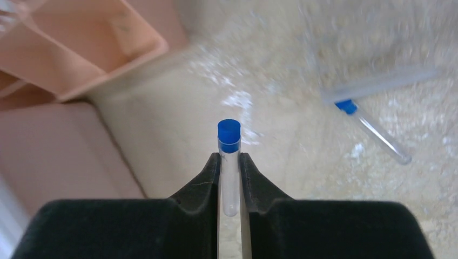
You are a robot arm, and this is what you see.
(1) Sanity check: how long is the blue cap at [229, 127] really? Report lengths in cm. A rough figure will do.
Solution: 2cm
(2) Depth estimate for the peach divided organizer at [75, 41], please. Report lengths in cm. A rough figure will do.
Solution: 21cm
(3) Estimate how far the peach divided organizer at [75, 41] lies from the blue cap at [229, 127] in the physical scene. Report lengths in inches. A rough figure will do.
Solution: 7in
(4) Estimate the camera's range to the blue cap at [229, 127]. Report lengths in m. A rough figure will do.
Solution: 0.13m
